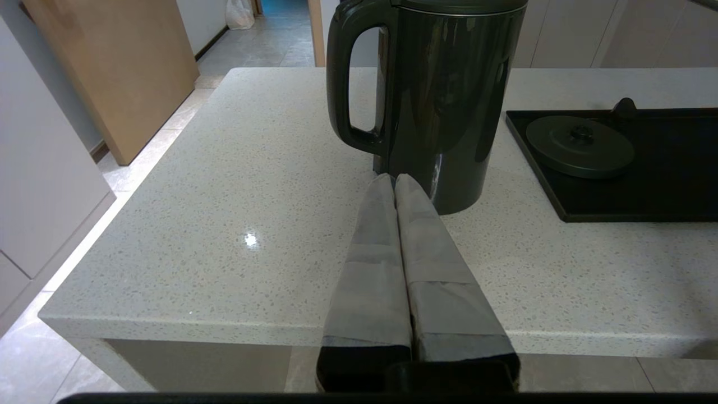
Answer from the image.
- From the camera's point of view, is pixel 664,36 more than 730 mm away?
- Yep
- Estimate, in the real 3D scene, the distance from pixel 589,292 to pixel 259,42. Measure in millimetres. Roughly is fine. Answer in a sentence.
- They're about 4127 mm apart.
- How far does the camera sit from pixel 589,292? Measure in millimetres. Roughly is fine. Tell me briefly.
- Approximately 351 mm.
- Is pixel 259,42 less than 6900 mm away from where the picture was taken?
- Yep
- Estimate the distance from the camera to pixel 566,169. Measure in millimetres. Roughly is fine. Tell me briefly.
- Approximately 471 mm.
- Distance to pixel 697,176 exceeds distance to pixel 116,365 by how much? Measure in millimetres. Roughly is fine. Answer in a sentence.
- The gap is 64 mm.
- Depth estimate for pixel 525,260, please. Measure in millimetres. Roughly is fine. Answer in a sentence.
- I'd estimate 381 mm.
